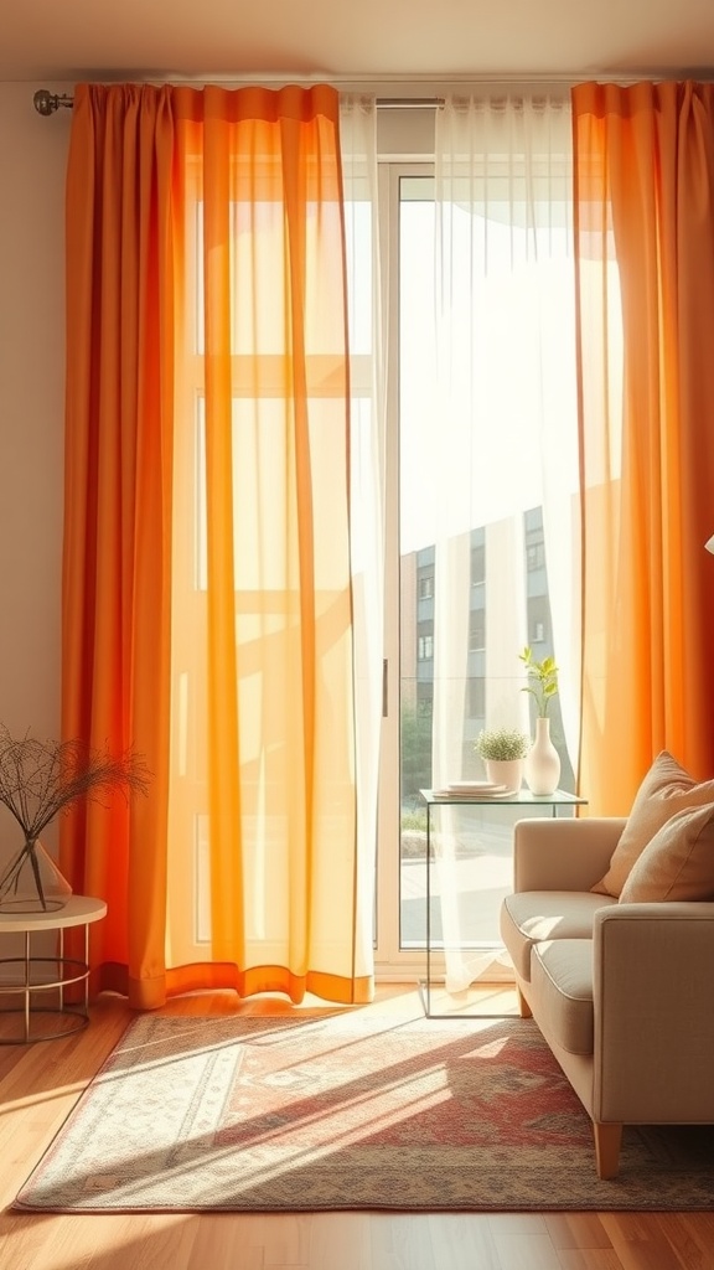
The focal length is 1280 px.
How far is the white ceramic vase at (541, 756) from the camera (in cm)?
414.8
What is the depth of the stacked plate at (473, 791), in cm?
411.3
